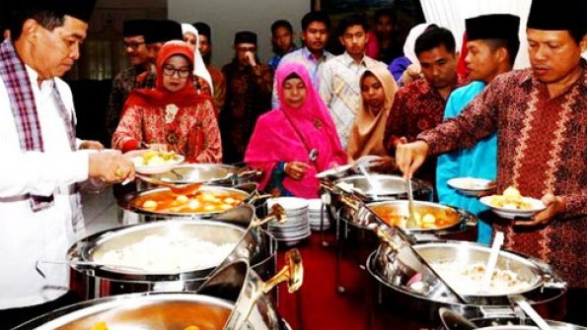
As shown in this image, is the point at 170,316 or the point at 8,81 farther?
the point at 8,81

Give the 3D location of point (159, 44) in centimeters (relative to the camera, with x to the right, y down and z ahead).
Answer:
(-77, -69, 347)

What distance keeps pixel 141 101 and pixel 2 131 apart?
1.51 metres

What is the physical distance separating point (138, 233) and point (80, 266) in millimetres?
311

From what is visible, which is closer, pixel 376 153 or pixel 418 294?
pixel 418 294

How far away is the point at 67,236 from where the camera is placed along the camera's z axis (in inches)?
67.0

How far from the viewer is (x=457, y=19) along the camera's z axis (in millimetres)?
4054

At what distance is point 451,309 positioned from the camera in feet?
3.40

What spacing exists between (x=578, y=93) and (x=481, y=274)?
0.70m

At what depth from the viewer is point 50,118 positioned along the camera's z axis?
5.60 feet

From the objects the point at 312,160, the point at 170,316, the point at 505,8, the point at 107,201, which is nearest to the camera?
the point at 170,316

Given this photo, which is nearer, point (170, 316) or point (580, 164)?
point (170, 316)

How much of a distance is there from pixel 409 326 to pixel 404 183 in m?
1.12

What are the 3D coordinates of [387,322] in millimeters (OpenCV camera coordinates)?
(181, 304, 1178)

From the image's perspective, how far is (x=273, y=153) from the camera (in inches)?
119

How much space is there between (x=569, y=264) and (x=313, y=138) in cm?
158

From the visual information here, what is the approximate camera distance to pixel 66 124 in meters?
1.77

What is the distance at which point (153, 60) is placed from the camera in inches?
142

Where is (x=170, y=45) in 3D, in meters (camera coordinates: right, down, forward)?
(-0.60, -0.58, 2.94)

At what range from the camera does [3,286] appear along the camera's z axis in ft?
5.21

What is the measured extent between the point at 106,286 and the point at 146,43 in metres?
2.64

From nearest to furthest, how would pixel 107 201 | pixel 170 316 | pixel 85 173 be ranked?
pixel 170 316 → pixel 85 173 → pixel 107 201

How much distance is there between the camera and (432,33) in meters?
2.79
